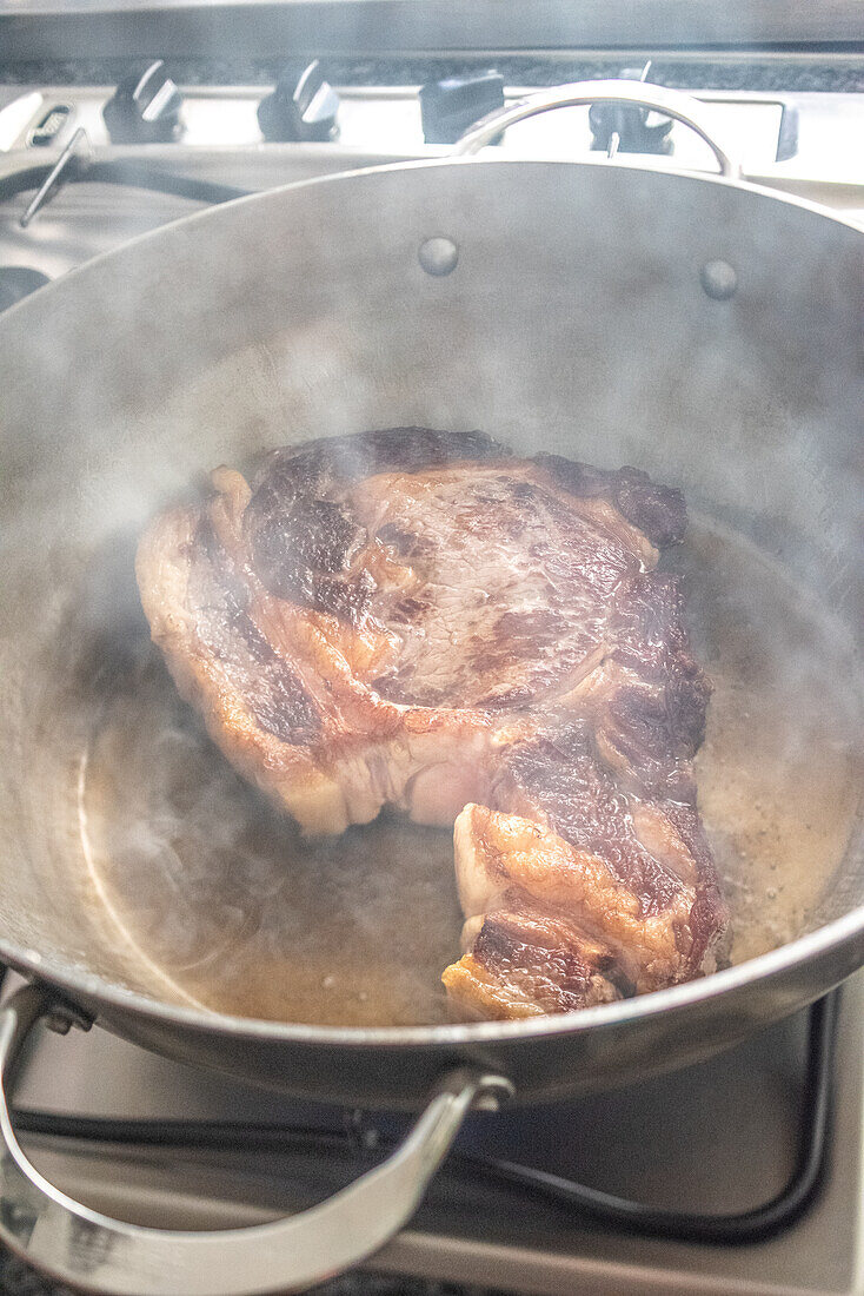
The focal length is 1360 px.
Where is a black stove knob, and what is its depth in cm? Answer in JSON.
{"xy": [458, 104], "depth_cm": 61.2}
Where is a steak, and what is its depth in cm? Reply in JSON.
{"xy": [464, 687], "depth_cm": 46.4}
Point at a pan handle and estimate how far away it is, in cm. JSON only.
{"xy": [598, 94], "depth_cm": 51.2}
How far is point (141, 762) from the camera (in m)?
0.52
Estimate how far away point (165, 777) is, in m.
0.51
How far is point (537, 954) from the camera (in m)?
0.40
